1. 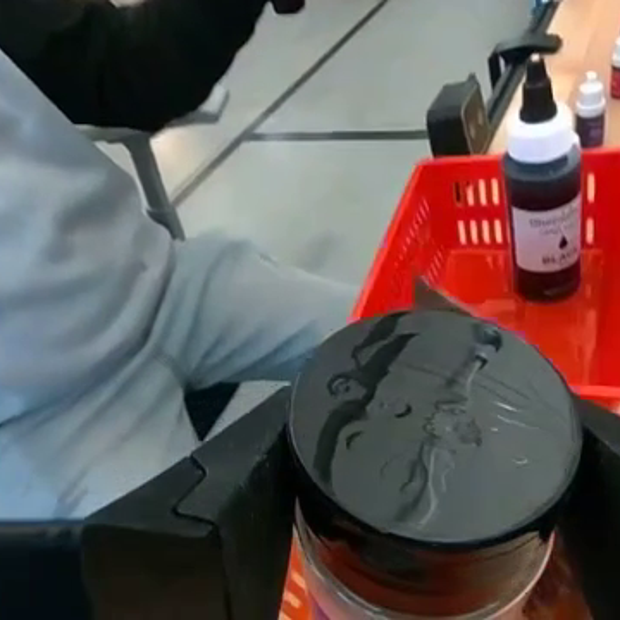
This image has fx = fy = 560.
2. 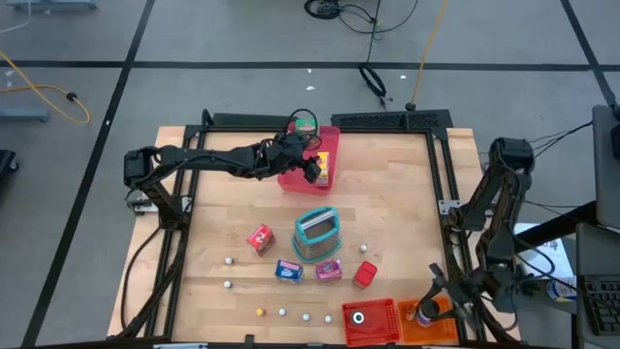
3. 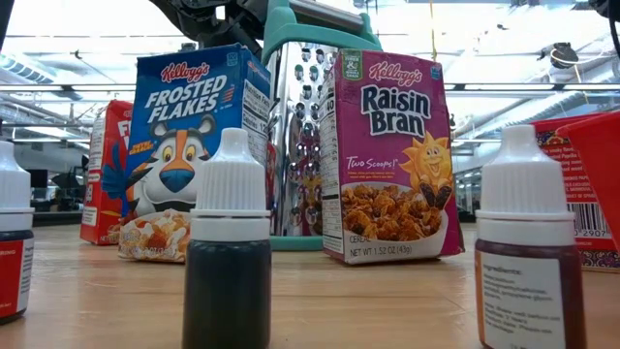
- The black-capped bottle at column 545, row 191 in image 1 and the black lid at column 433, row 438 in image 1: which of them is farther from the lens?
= black-capped bottle
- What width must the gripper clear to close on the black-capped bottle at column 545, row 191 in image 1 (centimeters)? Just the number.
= 3.3
